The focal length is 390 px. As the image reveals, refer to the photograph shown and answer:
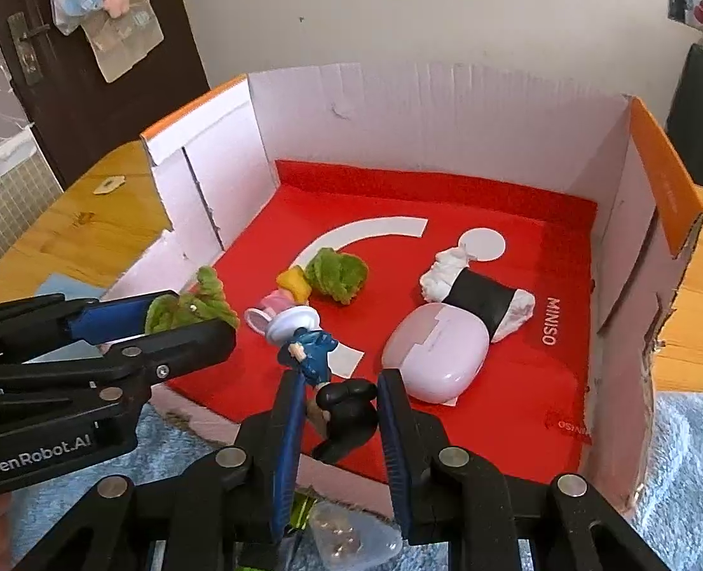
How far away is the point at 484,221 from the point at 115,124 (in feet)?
4.487

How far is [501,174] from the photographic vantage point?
9.63 inches

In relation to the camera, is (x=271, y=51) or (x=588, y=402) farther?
(x=271, y=51)

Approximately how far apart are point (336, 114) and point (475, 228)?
129mm

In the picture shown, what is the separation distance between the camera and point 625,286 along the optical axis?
0.543ft

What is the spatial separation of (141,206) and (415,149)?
29.8 cm

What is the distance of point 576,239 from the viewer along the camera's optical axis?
9.26 inches

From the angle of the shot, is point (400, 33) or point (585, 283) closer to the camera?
point (585, 283)

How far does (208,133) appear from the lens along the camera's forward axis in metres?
0.247

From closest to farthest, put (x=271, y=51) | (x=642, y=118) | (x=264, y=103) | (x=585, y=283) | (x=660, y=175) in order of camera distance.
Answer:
(x=660, y=175) < (x=642, y=118) < (x=585, y=283) < (x=264, y=103) < (x=271, y=51)

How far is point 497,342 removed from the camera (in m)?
0.196

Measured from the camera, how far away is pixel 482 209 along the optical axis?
0.268 meters

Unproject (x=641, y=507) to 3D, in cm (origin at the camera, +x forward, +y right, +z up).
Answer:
(11.9, 13.2, -10.0)

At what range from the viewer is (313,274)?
0.225m

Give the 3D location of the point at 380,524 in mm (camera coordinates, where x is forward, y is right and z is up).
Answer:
(145, 13, -102)

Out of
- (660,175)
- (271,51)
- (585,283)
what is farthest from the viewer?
(271,51)

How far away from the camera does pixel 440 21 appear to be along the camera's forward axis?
0.995 metres

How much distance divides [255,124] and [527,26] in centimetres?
106.8

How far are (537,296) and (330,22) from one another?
50.97 inches

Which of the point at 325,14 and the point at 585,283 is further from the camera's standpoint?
the point at 325,14

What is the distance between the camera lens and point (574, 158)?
210 mm

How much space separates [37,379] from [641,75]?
1.403 metres

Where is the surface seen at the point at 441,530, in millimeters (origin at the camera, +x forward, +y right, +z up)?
(63, 17, -46)
